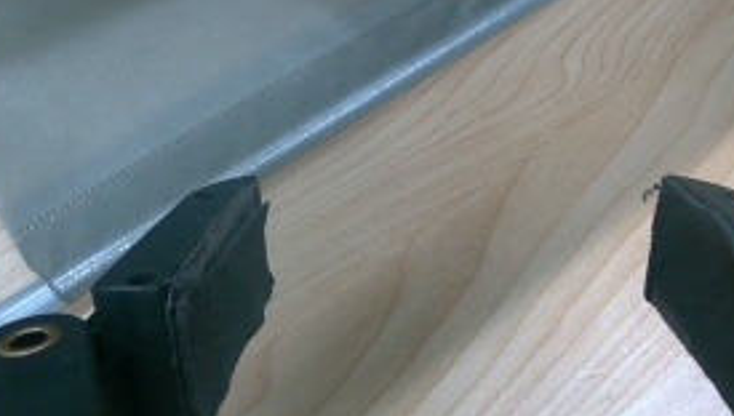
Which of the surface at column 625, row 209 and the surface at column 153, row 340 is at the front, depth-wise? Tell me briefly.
The surface at column 153, row 340 is closer to the camera.

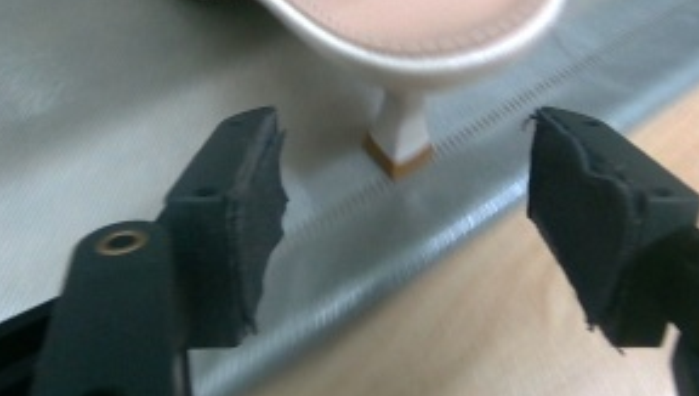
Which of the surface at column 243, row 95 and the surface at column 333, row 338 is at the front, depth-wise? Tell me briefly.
The surface at column 333, row 338 is closer to the camera.

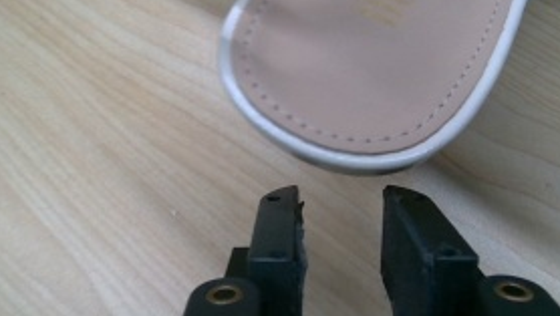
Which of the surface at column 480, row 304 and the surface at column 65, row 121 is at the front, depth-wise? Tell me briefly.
The surface at column 480, row 304 is closer to the camera.

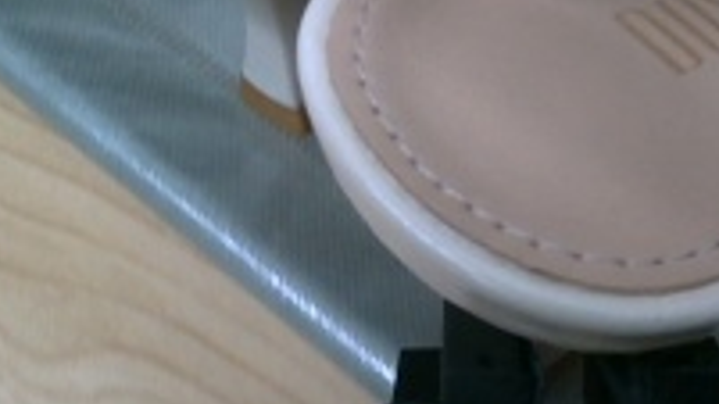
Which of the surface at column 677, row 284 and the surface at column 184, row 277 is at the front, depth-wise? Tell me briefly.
The surface at column 677, row 284 is closer to the camera.

